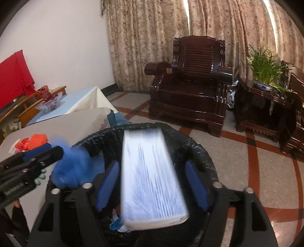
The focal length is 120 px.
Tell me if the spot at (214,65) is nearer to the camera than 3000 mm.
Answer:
yes
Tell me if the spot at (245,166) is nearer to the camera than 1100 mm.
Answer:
yes
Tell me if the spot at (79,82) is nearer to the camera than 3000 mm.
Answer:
yes
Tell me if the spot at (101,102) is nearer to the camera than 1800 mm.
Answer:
yes
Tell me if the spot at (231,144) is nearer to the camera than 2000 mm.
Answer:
yes
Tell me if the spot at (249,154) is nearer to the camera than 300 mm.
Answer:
no
